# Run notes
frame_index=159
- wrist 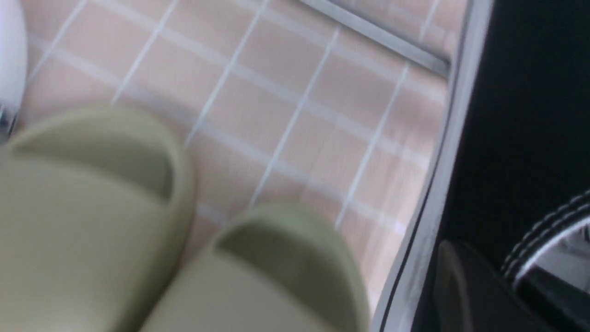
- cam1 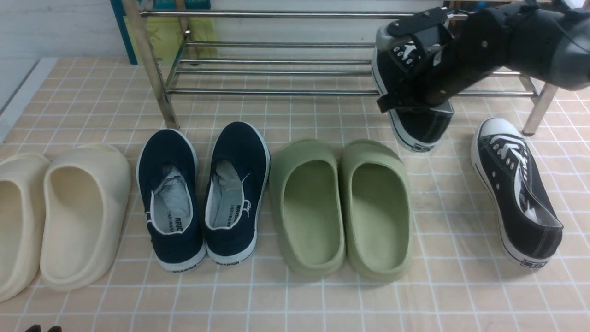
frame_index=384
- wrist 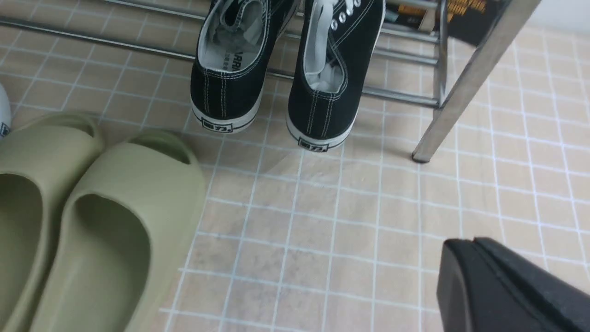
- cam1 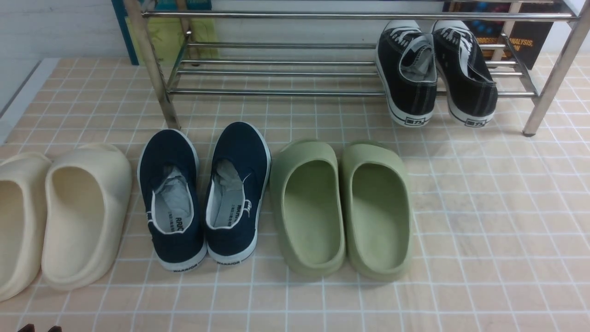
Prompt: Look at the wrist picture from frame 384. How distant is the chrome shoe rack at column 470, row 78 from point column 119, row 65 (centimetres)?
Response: 42.9 centimeters.

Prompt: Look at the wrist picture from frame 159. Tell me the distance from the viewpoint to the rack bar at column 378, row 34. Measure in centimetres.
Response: 28.2 centimeters.

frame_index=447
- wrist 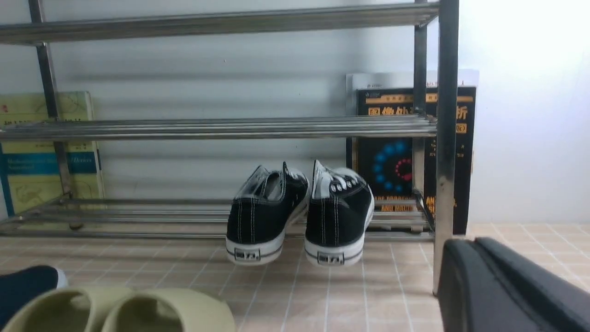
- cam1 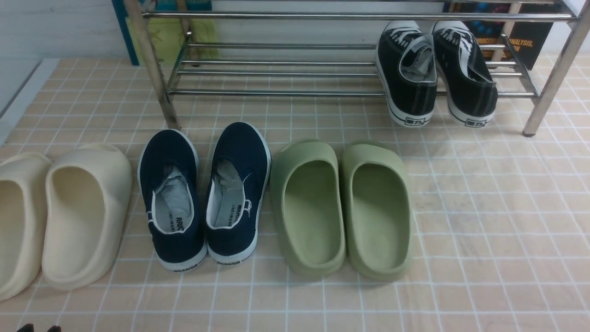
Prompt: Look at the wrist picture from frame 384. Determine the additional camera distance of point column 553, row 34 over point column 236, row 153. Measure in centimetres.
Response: 15.8 centimeters.

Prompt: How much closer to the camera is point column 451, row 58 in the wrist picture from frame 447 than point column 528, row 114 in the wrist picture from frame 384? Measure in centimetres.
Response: 9.7 centimeters.

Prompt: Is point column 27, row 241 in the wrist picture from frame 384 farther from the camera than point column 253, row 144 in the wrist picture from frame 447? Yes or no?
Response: No.

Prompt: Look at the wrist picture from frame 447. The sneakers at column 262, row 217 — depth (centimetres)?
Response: 47.8 centimeters.

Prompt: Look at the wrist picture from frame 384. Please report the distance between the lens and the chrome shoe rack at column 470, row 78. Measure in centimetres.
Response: 38.2 centimeters.

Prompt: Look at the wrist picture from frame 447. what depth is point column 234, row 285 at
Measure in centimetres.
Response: 58.8 centimeters.

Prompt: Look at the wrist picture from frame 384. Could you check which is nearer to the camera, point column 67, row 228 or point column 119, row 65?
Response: Point column 67, row 228.

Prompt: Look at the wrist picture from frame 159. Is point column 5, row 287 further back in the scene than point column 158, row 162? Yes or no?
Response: No.

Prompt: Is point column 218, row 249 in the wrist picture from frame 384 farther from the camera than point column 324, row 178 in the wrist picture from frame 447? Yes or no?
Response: No.

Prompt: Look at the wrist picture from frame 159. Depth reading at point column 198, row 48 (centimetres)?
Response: 27.3 centimeters.

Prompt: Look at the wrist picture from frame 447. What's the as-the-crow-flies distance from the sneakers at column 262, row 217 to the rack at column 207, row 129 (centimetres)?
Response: 21.9 centimeters.

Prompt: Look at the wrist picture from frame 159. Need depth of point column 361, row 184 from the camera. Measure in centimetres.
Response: 25.5 centimeters.

